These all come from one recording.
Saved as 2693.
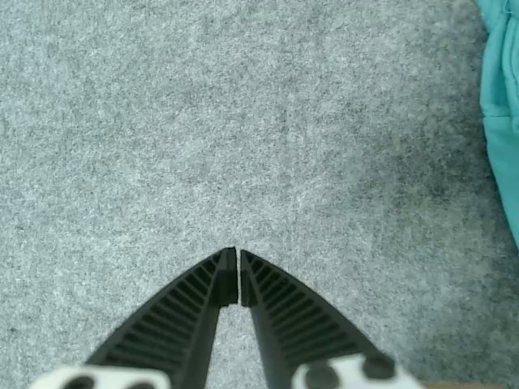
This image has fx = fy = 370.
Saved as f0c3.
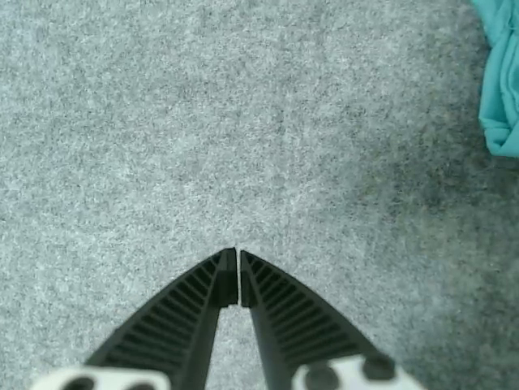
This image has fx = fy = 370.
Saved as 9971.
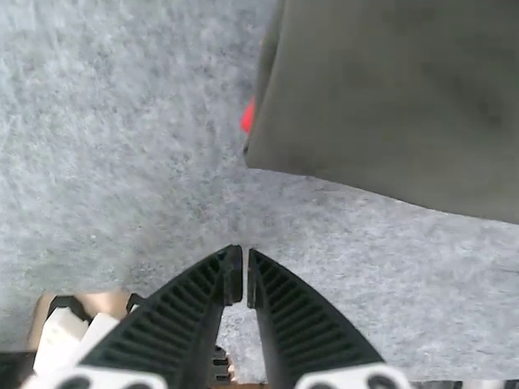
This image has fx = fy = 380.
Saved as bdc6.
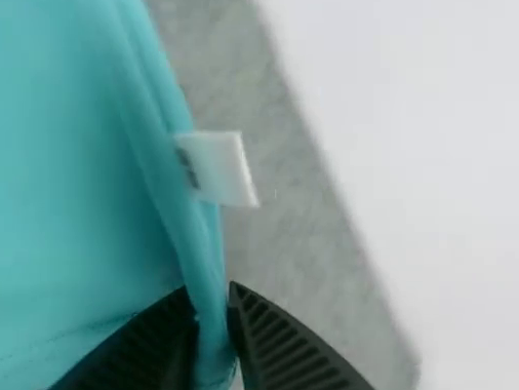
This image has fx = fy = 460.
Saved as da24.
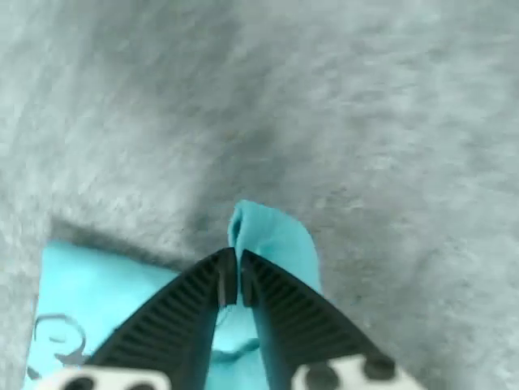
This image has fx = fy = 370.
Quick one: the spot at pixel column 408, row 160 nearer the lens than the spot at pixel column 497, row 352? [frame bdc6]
Yes
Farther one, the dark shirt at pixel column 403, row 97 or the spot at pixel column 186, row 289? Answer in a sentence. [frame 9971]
Given the dark shirt at pixel column 403, row 97 and the spot at pixel column 186, row 289, the farther one from the lens is the dark shirt at pixel column 403, row 97.
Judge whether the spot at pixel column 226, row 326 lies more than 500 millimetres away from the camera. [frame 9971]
No
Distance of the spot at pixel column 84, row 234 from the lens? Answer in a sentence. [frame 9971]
In camera coordinates, the spot at pixel column 84, row 234 has a depth of 234 millimetres.
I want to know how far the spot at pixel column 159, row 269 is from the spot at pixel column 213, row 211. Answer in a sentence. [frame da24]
distance from the spot at pixel column 159, row 269 to the spot at pixel column 213, row 211 is roughly 44 millimetres
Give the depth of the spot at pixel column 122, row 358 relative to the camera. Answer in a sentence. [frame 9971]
In camera coordinates, the spot at pixel column 122, row 358 has a depth of 80 millimetres.
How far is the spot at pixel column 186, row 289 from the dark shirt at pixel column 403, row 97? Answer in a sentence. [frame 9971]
The distance from the spot at pixel column 186, row 289 to the dark shirt at pixel column 403, row 97 is 99 millimetres.
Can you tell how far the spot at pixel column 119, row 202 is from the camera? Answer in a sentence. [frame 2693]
The distance from the camera to the spot at pixel column 119, row 202 is 230 millimetres.
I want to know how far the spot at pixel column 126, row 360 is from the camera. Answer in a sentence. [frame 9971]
The spot at pixel column 126, row 360 lies at roughly 80 millimetres from the camera.
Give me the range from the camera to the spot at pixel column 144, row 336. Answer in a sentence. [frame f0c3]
The distance from the camera to the spot at pixel column 144, row 336 is 88 millimetres.
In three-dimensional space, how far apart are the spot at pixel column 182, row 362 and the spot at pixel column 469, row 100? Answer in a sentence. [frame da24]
Taking depth into account, the spot at pixel column 182, row 362 and the spot at pixel column 469, row 100 are 136 millimetres apart.
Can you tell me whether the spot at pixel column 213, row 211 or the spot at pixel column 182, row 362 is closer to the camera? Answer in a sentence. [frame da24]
Of the two, the spot at pixel column 213, row 211 and the spot at pixel column 182, row 362, the one nearest the camera is the spot at pixel column 182, row 362.
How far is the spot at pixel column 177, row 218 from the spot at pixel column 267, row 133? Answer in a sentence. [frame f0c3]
The straight-line distance between the spot at pixel column 177, row 218 and the spot at pixel column 267, row 133 is 72 millimetres.
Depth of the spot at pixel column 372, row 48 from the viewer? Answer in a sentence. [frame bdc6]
By my estimate, the spot at pixel column 372, row 48 is 301 millimetres from the camera.
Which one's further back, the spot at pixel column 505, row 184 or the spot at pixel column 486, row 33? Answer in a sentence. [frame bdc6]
Between the spot at pixel column 486, row 33 and the spot at pixel column 505, row 184, the one that lies farther from the camera is the spot at pixel column 505, row 184.
